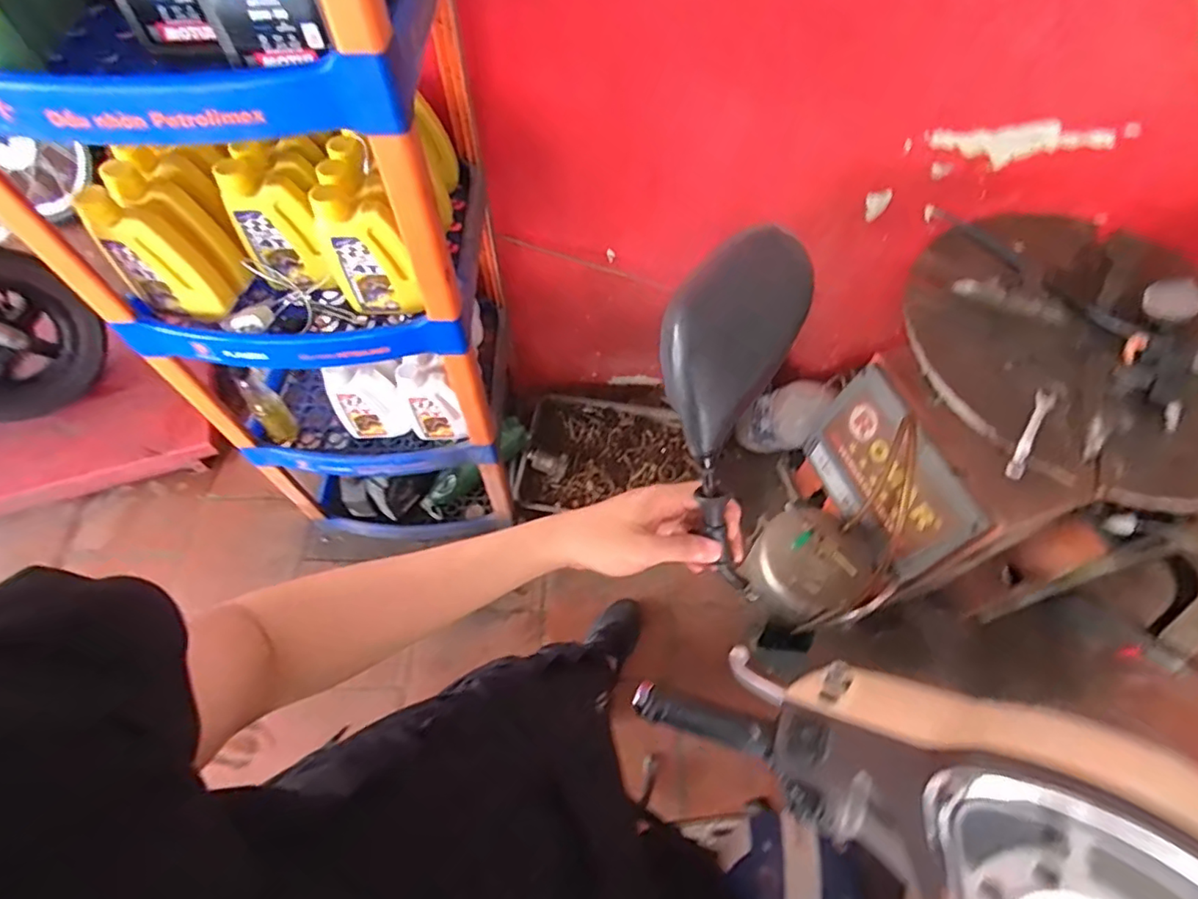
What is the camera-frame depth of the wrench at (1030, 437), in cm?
75.9
